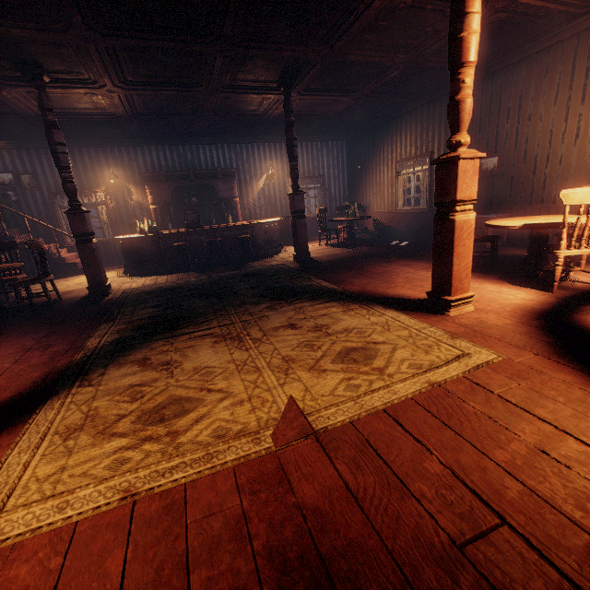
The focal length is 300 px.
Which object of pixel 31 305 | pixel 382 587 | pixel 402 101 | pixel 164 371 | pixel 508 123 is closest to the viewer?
pixel 382 587

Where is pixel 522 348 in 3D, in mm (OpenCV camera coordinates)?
(1918, 447, 2490)

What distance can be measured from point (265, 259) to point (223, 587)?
7482 millimetres

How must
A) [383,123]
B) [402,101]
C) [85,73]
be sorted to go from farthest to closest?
[383,123] > [402,101] > [85,73]

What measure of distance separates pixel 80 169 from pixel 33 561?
11190 millimetres

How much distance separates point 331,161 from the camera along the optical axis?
1233 centimetres

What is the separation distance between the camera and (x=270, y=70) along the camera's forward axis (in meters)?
5.86

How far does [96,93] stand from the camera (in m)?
6.09

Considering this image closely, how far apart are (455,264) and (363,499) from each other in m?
2.60

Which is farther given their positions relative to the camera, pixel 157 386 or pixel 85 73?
pixel 85 73

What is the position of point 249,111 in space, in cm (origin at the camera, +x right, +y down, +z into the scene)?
(-125, -504, 809)

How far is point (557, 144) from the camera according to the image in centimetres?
578

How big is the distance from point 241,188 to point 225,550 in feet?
37.5

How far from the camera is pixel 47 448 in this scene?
1845 mm

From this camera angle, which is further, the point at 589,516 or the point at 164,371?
the point at 164,371

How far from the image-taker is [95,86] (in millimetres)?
5770

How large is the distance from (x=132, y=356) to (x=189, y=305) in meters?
1.60

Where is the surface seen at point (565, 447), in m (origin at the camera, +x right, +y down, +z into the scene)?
(1.40, 0.79, 1.52)

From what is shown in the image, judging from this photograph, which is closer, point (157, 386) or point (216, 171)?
point (157, 386)

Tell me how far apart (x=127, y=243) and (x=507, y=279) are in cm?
876

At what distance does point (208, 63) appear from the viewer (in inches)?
210

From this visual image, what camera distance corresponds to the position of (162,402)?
2.20 metres

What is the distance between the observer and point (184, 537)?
128 centimetres
